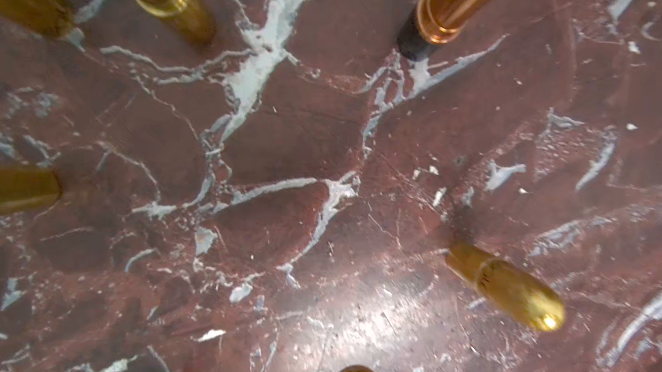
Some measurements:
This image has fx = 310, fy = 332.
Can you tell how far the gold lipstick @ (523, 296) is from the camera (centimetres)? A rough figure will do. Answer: 12 centimeters
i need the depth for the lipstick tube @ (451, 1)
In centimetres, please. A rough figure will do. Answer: 11 centimeters
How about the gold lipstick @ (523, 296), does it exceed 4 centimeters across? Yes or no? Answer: no
